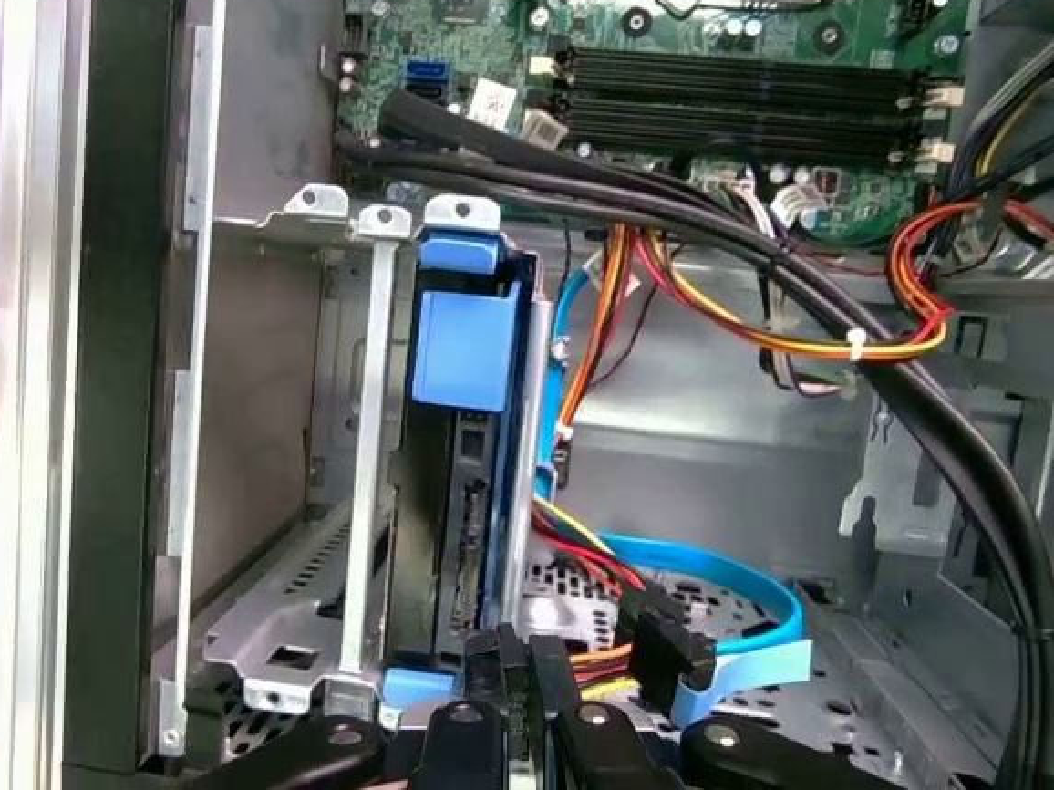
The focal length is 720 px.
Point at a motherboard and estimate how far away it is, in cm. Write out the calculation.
Location: (775, 51)
Endpoints: (336, 80), (960, 80)
Apparent span = 960 - 336 = 624 px
True span: about 24.0 cm
Depth = focal length * true span / apparent span = 720 * 24.0 / 624 = 27.7 cm
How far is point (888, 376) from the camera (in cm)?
21.6
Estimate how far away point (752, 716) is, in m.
0.218
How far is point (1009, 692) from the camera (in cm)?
21.4
